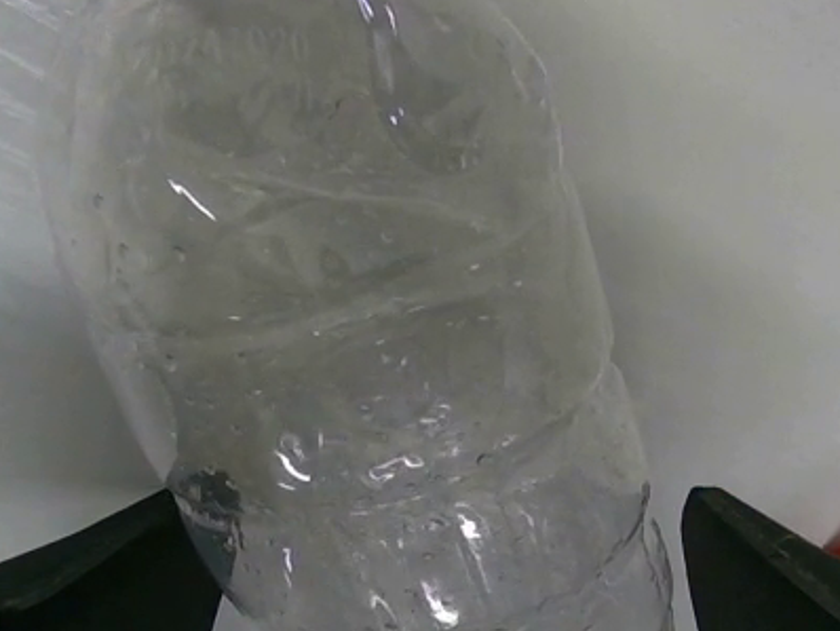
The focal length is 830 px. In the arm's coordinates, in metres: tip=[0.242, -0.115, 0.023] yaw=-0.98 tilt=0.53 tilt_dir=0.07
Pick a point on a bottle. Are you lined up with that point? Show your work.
Bottle: at (315, 214)
Spot straight below the gripper: (453, 499)
Gap right in the image ≈ -0.021 m
Gap up in the image ≈ 0.054 m
Image right, in the arm's axes = (cos(yaw), sin(yaw)) = (cos(-0.98), sin(-0.98)) = (0.557, -0.830)
Image up, in the arm's axes = (-sin(yaw), cos(yaw)) = (0.830, 0.557)
Move = gap right · image right + gap up · image up = -0.021 · (0.557, -0.830) + 0.054 · (0.830, 0.557) = (0.033, 0.048) m
New position = tip + move = (0.242, -0.115) + (0.033, 0.048) = (0.275, -0.067) m
Length of the move = √(0.033² + 0.048²) = 0.058 m
Lined up (within 0.02 m)? 0.058 ≥ 0.02, so no
